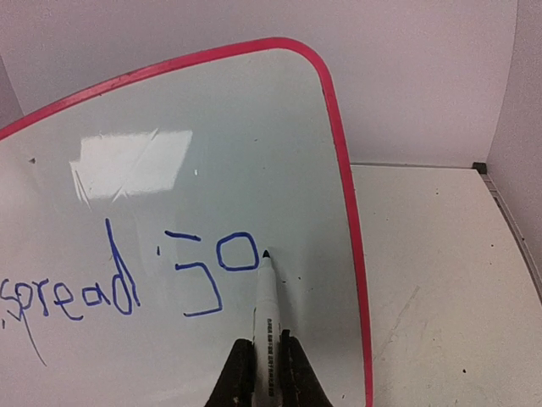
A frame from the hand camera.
the board at <149, 186> left or right of hand: Left
the marker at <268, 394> from gripper fingertips: 2.4 cm
the board at <149, 186> above/below tool axis (wrist cam): 3.6 cm up
end effector to the board at <149, 186> axial: 6.1 cm
